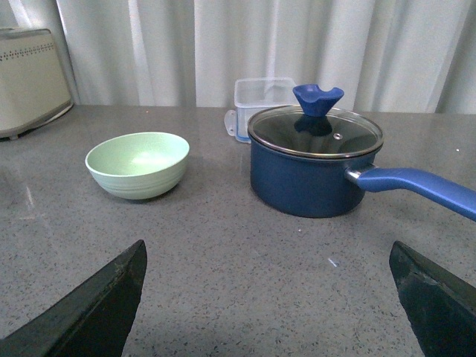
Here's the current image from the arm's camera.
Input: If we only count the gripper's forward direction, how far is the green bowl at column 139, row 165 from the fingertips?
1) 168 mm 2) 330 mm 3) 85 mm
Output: 2
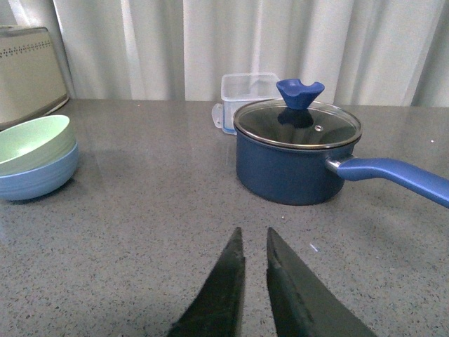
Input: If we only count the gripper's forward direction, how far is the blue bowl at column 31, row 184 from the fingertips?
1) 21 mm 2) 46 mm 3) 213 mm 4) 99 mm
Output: 3
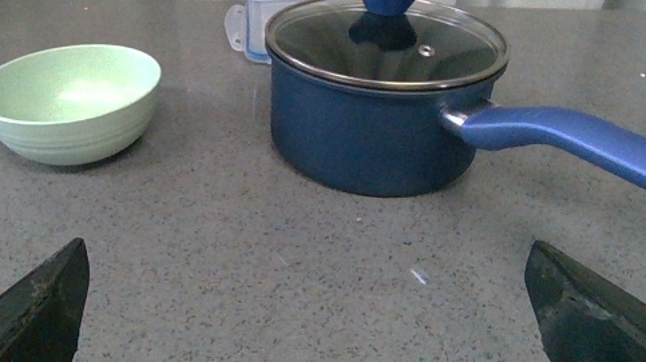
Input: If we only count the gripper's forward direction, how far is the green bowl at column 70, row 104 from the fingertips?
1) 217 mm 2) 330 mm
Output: 2
